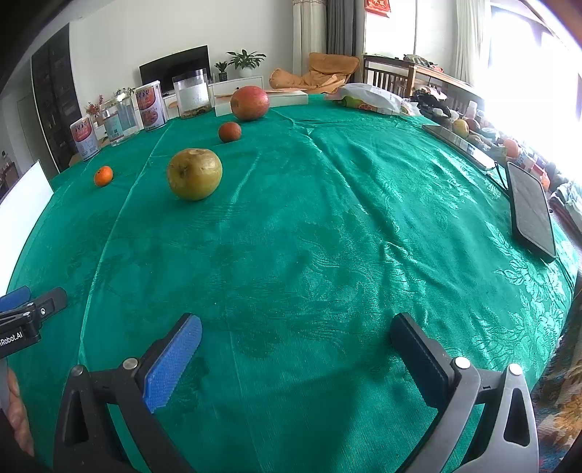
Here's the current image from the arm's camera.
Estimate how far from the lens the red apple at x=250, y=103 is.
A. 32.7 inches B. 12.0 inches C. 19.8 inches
B. 12.0 inches
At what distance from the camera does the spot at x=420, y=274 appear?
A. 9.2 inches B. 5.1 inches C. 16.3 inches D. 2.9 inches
B. 5.1 inches
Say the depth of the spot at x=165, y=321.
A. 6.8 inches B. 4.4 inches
B. 4.4 inches
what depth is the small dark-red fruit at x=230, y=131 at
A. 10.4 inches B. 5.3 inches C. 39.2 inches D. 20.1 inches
A. 10.4 inches
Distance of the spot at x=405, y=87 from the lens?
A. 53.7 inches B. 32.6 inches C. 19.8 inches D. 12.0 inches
A. 53.7 inches
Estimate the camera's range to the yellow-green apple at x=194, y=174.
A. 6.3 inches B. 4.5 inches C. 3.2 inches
A. 6.3 inches
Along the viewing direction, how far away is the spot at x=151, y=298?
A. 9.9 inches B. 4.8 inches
B. 4.8 inches
